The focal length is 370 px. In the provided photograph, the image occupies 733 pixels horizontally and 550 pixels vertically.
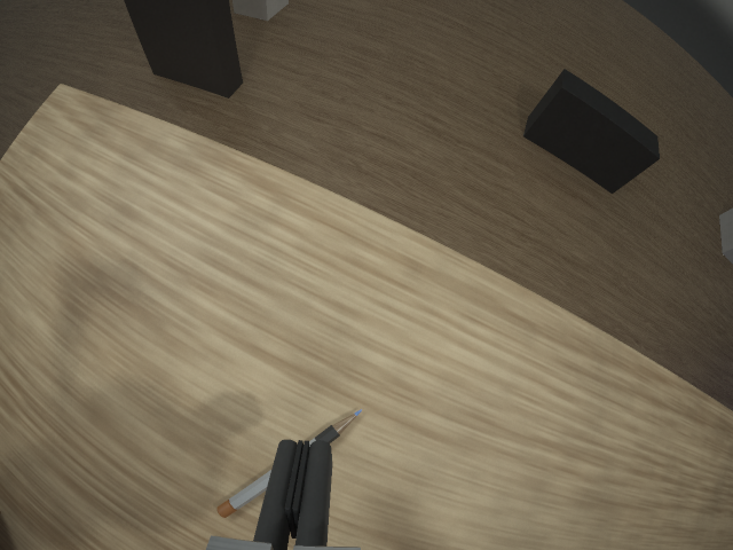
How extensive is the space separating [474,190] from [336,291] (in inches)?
50.02

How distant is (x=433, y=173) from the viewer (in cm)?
136.4

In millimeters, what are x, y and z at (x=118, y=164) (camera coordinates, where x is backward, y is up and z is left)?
(-232, 87, 194)

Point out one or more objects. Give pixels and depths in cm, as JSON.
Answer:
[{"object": "pencil", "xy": [261, 481], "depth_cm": 18.2}]

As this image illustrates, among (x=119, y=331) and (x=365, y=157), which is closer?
(x=119, y=331)

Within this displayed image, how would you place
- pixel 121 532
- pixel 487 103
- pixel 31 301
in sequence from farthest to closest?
pixel 487 103
pixel 31 301
pixel 121 532

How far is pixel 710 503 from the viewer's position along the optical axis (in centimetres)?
21.1

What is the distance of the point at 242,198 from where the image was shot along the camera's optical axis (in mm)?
237

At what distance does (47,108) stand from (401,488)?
0.453 m

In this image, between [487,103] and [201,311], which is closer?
[201,311]

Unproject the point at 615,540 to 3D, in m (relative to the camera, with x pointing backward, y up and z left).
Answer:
(-0.196, -0.220, -0.207)

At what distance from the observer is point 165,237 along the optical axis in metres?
0.222

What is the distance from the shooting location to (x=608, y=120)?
1.165 metres

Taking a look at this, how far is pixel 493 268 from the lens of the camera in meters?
1.283

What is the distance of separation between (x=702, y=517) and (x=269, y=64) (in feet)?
6.233

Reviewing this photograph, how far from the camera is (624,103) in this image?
1761 mm

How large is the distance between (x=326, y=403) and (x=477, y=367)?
0.098 metres

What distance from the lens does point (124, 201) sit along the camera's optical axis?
0.225 meters
